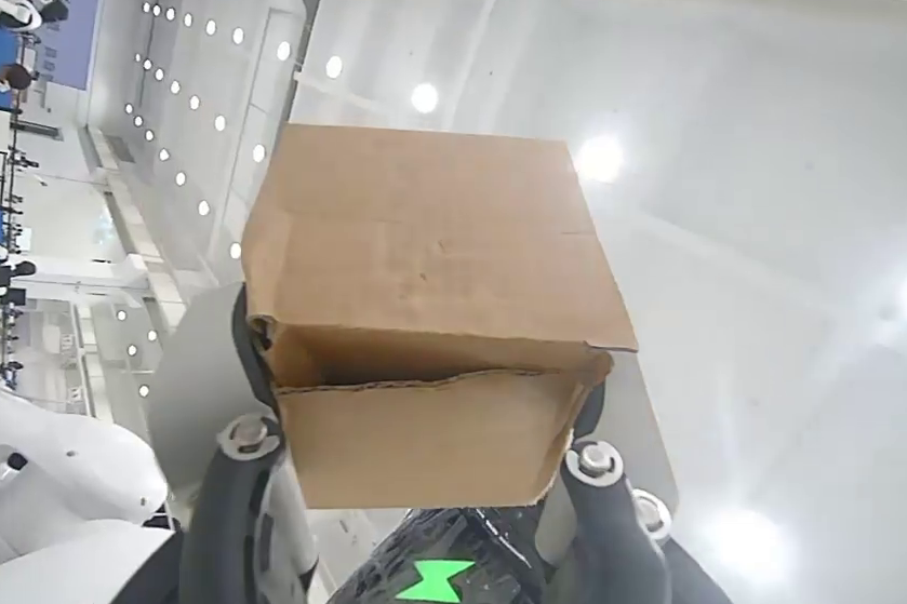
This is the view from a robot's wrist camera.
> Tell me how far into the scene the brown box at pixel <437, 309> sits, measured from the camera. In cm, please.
9.9 centimetres.
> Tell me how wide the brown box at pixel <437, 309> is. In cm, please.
7.3 centimetres.
